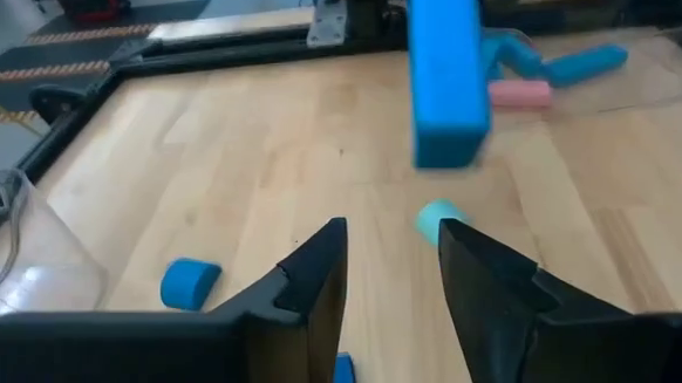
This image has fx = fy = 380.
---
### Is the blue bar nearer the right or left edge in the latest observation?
Right

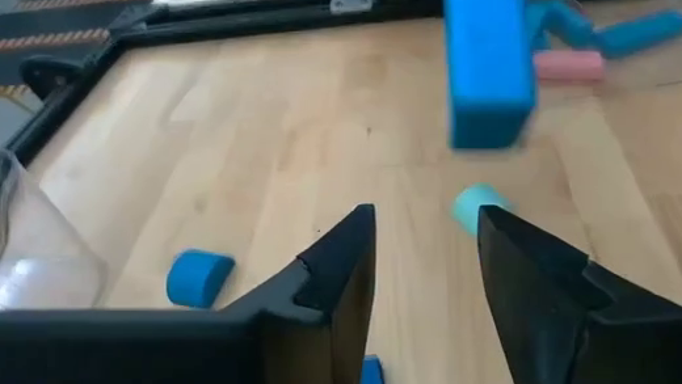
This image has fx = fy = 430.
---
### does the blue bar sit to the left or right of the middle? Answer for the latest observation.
Right

